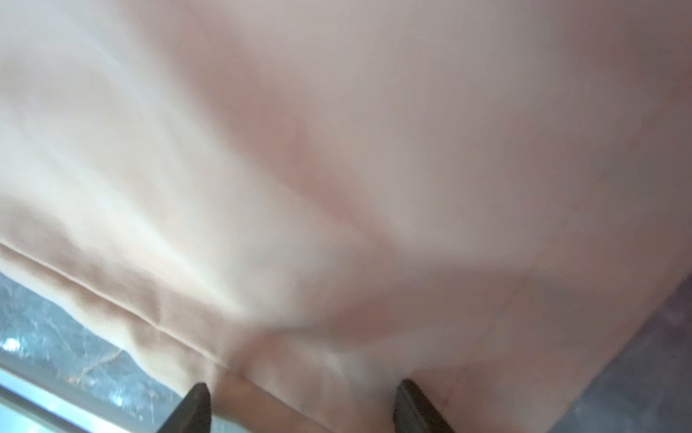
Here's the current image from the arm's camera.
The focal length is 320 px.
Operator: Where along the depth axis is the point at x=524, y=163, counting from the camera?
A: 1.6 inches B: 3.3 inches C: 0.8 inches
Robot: B
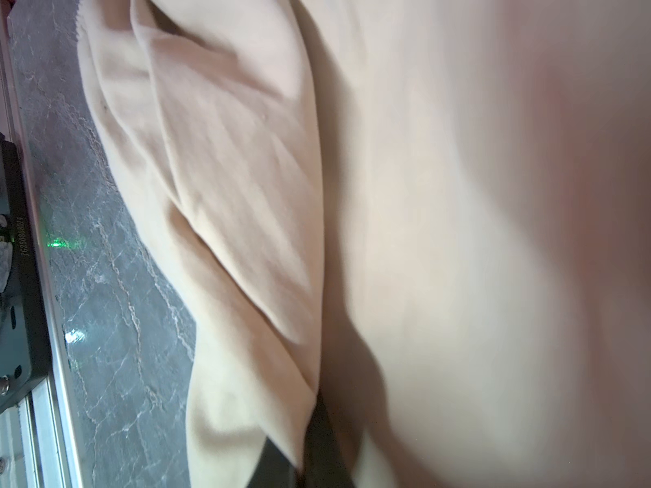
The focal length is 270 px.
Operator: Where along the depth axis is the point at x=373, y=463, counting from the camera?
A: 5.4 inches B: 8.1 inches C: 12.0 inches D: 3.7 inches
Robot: D
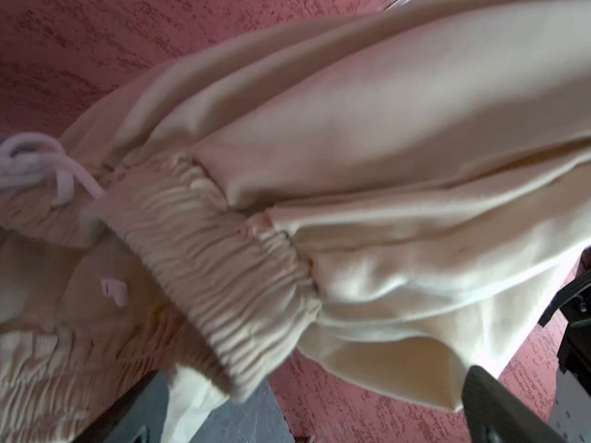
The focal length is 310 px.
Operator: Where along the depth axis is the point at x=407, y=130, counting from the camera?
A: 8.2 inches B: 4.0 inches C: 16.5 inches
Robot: B
